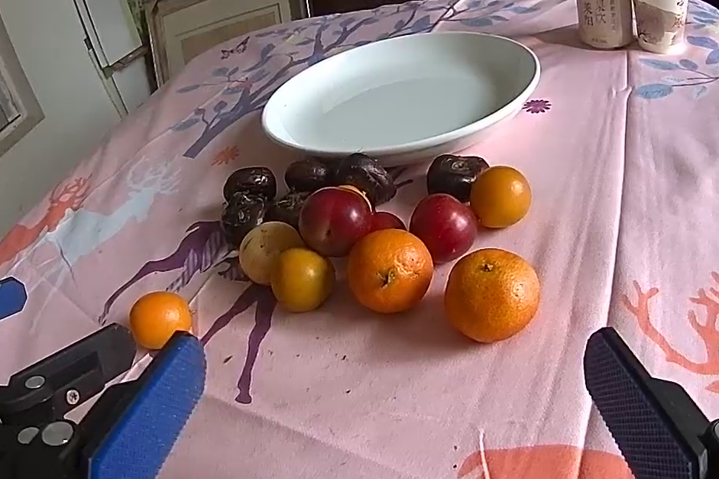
If the pale yellow fruit at 268,241 started tipping sideways toward the tangerine at 493,289, which side of the pale yellow fruit at 268,241, right or left as the camera sees it, would need a brace?
Right
Does nudging the tangerine at 493,289 toward the right edge of the picture mean closing in on the pale yellow fruit at 268,241 sideways?
No
